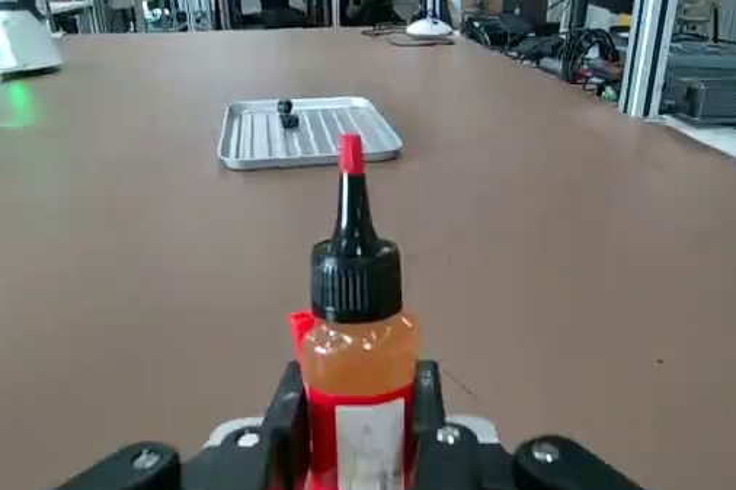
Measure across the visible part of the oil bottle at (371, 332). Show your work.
Physical size: about 2.7 cm
Opposite edges: (299, 339), (416, 329)
Apparent size = sqrt((416 - 299)^2 + (339 - 329)^2) = 117 px
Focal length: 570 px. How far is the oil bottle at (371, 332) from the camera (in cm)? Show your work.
Depth = focal length * physical size / apparent size = 570 * 2.7 / 117 = 13.2 cm
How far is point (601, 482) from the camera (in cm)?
9.2
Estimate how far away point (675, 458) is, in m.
0.249
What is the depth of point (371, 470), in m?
0.125
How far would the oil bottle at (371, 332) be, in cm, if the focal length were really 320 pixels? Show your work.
Depth = focal length * physical size / apparent size = 320 * 2.7 / 117 = 7.4 cm
